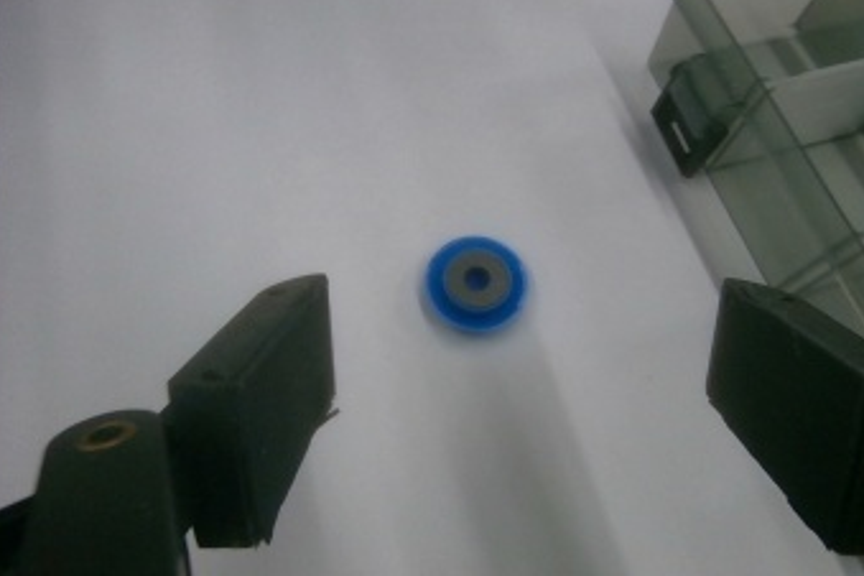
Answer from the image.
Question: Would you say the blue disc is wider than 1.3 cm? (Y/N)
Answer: Y.

